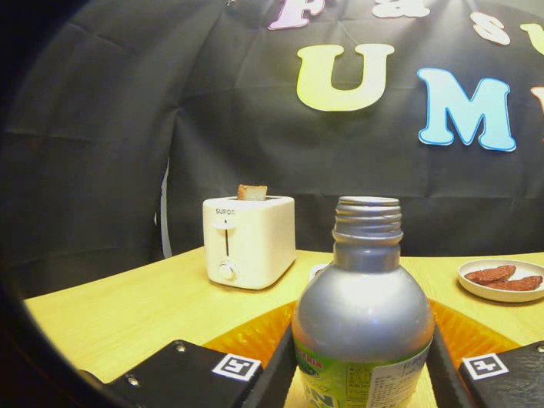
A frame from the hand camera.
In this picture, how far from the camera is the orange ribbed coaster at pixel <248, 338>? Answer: About 104 millimeters.
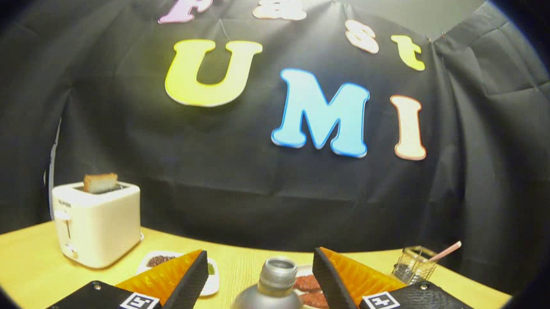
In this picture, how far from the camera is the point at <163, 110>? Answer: About 562 millimeters.
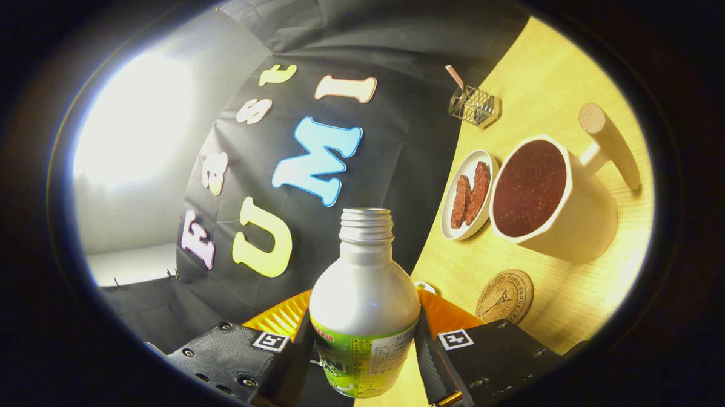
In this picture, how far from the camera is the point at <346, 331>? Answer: About 76 millimeters.
